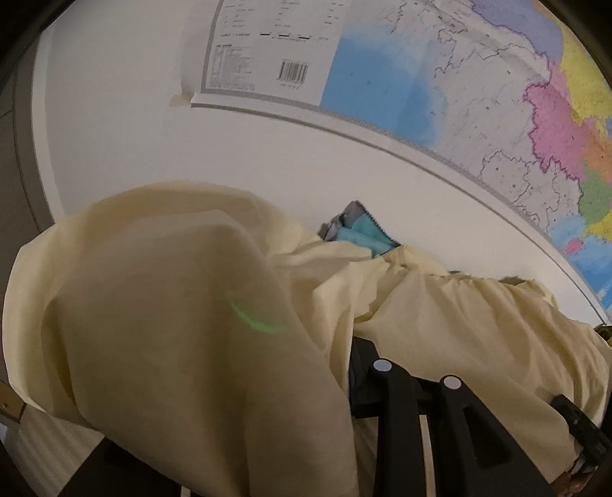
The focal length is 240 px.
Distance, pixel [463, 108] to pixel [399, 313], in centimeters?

I get 18.1cm.

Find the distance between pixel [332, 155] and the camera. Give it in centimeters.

21.7cm.

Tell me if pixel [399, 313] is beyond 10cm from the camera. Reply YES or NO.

YES

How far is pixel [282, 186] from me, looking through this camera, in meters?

About 0.249m.

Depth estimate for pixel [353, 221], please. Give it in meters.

The camera is 0.238m from pixel [353, 221].

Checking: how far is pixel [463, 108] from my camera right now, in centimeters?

The depth is 13.5cm.

